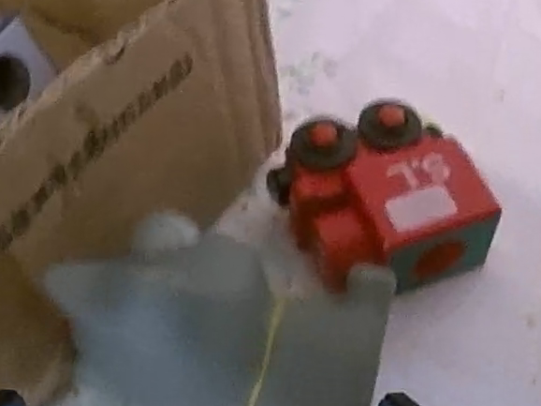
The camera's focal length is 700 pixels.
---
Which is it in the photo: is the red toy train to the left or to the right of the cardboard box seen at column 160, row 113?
right

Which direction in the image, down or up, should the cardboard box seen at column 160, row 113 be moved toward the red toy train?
down

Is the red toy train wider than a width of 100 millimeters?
no

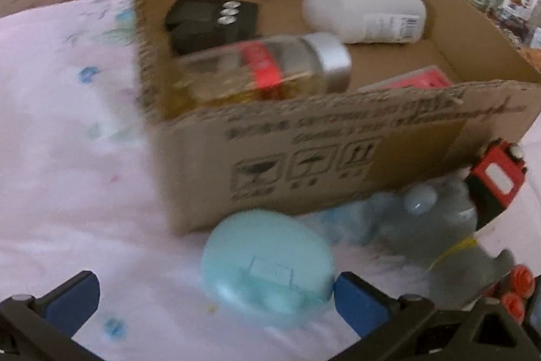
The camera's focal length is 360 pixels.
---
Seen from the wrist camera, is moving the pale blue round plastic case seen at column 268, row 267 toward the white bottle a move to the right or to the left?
right

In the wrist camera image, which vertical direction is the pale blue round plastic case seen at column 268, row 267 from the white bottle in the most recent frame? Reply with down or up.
down

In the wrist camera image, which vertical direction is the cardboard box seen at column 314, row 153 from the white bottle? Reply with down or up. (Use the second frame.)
down

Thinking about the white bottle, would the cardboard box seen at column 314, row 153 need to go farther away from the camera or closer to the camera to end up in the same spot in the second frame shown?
farther

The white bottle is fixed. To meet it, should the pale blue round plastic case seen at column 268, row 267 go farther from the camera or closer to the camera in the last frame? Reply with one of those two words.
farther

